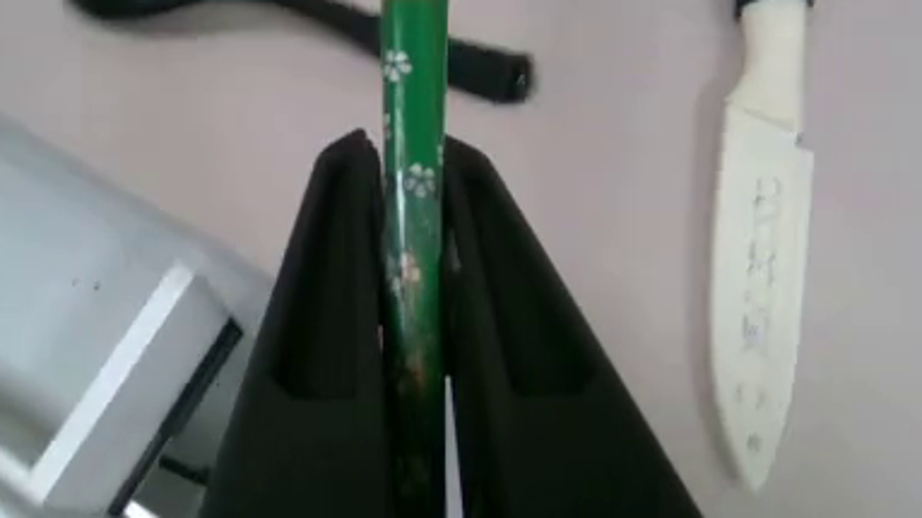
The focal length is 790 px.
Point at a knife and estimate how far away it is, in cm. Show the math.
Pixel: (766, 160)
Opposite edges: (719, 178), (810, 185)
Size in pixels = sqrt((810 - 719)^2 + (185 - 178)^2) = 91 px
True size ≈ 2.5 cm
Depth = focal length * true size / size in pixels = 790 * 2.5 / 91 = 21.7 cm
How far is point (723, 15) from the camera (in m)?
0.245
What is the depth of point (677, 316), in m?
0.210
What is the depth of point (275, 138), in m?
0.235
